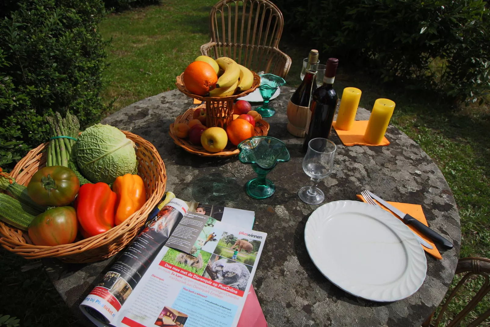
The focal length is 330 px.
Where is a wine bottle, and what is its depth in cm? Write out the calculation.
Location: (322, 106)
Edges: (304, 151), (335, 58)
Size in pixels = √((335 - 304)² + (151 - 58)²) = 98 px
True size ≈ 24.9 cm
Depth = focal length · true size / size in pixels = 330 · 24.9 / 98 = 83.8 cm
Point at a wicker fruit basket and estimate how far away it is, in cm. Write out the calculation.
Location: (199, 148)
Edges: (170, 137), (266, 134)
Size in pixels = √((266 - 170)² + (137 - 134)²) = 96 px
True size ≈ 26.3 cm
Depth = focal length · true size / size in pixels = 330 · 26.3 / 96 = 90.4 cm
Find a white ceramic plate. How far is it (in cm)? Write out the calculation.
Location: (365, 250)
Edges: (308, 218), (422, 283)
Size in pixels = √((422 - 308)² + (283 - 218)²) = 131 px
True size ≈ 26.0 cm
Depth = focal length · true size / size in pixels = 330 · 26.0 / 131 = 65.5 cm
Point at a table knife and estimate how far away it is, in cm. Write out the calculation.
Location: (414, 223)
Edges: (367, 192), (452, 248)
Size in pixels = √((452 - 367)² + (248 - 192)²) = 102 px
True size ≈ 21.6 cm
Depth = focal length · true size / size in pixels = 330 · 21.6 / 102 = 69.9 cm
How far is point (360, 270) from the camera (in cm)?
63.2
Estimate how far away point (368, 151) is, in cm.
95.7
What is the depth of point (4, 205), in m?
0.616
